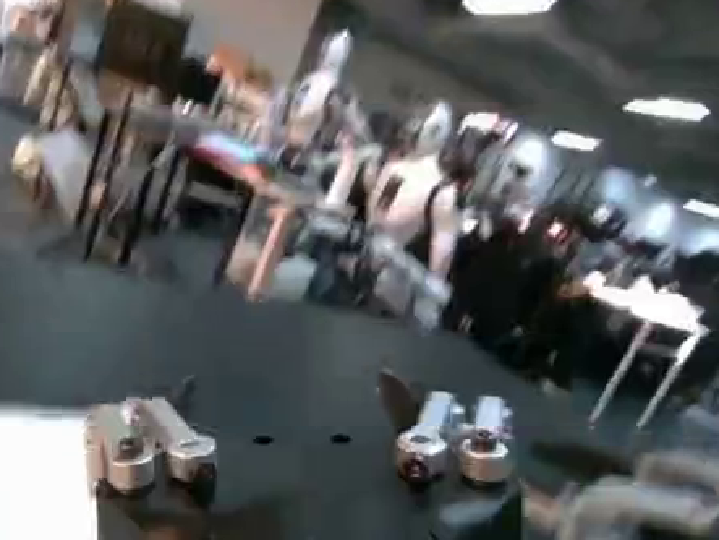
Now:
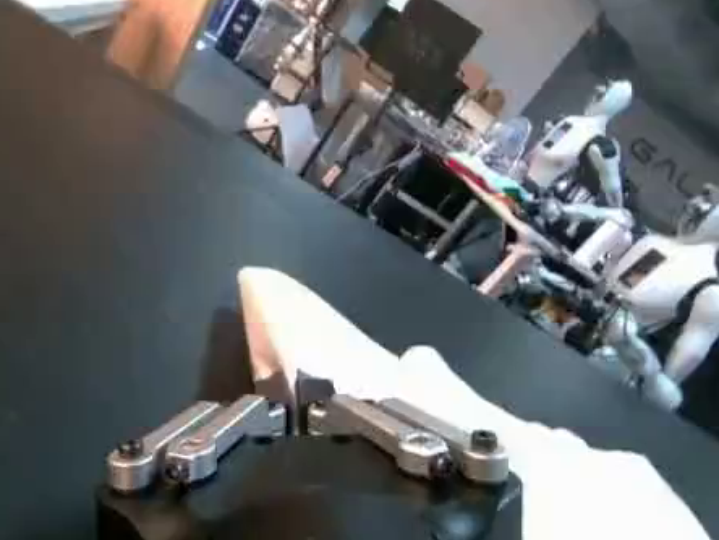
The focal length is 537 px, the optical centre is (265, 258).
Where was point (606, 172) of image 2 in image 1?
[349, 117]
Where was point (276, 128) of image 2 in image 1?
[40, 161]
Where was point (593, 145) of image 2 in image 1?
[333, 95]
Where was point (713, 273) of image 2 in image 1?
[440, 178]
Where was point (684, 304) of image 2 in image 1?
[427, 210]
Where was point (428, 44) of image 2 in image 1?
[145, 39]
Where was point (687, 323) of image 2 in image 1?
[433, 225]
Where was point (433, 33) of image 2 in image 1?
[146, 28]
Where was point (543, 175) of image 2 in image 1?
[303, 133]
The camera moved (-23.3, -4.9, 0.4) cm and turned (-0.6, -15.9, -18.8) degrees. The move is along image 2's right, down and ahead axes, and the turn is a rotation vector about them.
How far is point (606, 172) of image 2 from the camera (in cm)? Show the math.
Same point in image 1: (349, 117)
Lens distortion: small
Corrected for the turn = (349, 117) rotated by (0.6, 15.9, 18.8) degrees = (559, 161)
Parallax in x = 559 − 606 = -47 px
Pixels from centre = 559 − 265 = 294 px
Depth = (focal length × move right − pixels from centre × move ahead) / parallax = (537 × (-23.3) − 294 × 0.4) / (-47) = (-12512.1 − 117.6) / (-47) = -12629.7 / (-47) = 268.7 cm
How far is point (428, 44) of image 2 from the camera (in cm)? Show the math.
Same point in image 1: (145, 39)
Lens distortion: small
Corrected for the turn = (145, 39) rotated by (0.6, 15.9, 18.8) degrees = (371, 31)
Parallax in x = 371 − 428 = -57 px
Pixels from centre = 371 − 265 = 106 px
Depth = (focal length × move right − pixels from centre × move ahead) / parallax = (537 × (-23.3) − 106 × 0.4) / (-57) = (-12512.1 − 42.4) / (-57) = -12554.5 / (-57) = 220.3 cm
